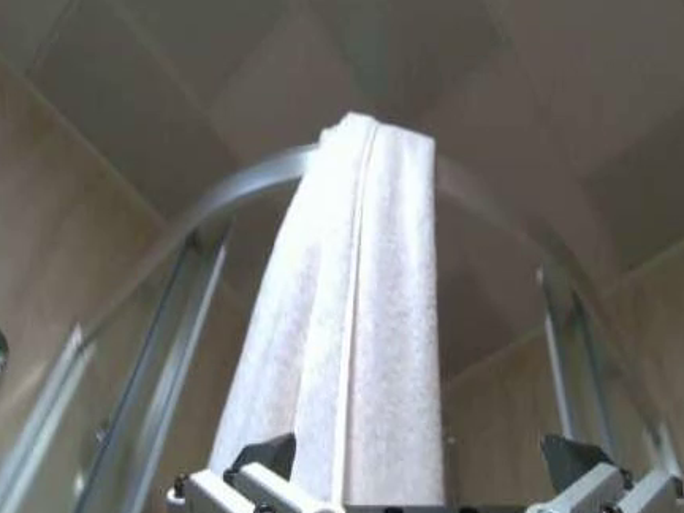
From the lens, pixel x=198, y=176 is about 50.0 in away.
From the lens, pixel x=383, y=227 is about 23.7 in away.
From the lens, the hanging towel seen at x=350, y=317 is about 19.4 in away.
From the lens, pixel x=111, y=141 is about 49.5 in away.
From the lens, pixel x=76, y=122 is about 49.1 in away.
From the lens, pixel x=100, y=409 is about 40.6 in away.
